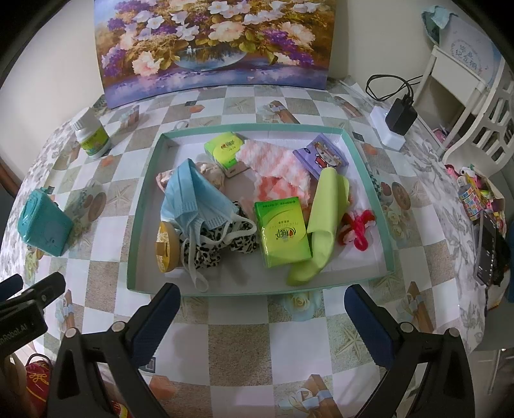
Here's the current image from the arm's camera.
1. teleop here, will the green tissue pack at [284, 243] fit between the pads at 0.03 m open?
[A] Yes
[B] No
[B]
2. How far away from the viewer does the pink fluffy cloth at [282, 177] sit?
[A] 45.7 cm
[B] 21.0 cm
[B]
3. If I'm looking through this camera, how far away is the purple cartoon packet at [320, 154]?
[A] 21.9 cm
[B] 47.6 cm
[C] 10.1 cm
[A]
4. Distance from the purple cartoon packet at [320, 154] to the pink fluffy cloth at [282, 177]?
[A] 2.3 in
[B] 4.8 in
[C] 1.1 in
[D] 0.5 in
[A]
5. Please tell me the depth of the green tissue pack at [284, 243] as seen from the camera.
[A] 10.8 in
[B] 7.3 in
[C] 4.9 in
[B]
